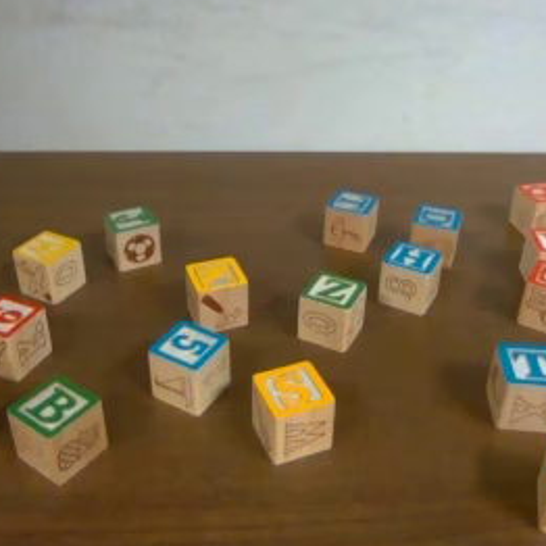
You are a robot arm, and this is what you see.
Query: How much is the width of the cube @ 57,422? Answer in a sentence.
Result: I'd put it at 44 millimetres.
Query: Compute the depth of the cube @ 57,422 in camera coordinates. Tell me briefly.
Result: Estimated at 293 millimetres.
